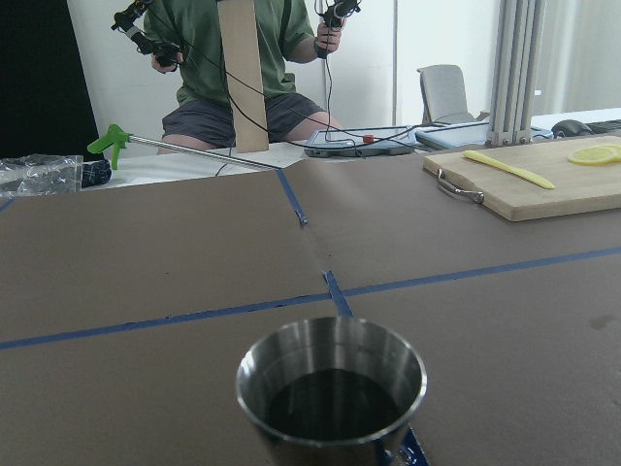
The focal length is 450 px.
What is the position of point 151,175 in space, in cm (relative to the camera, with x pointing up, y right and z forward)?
(15.4, -40.7, 115.4)

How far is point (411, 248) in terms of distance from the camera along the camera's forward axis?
0.439m

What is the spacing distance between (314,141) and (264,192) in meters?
0.670

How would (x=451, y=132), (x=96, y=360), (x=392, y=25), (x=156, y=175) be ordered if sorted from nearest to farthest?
(x=96, y=360)
(x=156, y=175)
(x=451, y=132)
(x=392, y=25)

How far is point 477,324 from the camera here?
1.049ft

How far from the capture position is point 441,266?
0.402 meters

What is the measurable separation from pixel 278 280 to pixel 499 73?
0.546 metres

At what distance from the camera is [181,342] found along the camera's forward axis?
325 millimetres

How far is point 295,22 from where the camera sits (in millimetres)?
1627

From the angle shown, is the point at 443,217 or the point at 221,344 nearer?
the point at 221,344

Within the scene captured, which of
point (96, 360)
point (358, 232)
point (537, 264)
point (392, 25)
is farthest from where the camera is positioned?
point (392, 25)

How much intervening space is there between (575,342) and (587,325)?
0.079ft

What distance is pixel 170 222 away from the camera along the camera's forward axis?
21.55 inches

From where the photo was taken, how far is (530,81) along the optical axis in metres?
0.725

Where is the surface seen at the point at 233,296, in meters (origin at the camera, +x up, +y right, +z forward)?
(-0.051, -0.065, 0.379)

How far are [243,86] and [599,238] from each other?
1020 millimetres

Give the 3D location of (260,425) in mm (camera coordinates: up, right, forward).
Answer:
(-42, -11, 99)

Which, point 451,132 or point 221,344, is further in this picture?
point 451,132

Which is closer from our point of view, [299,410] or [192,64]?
[299,410]

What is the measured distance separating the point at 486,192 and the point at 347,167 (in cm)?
25.1

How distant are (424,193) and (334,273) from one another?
23.3cm

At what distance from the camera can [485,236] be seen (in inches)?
17.83

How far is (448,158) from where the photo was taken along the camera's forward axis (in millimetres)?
664
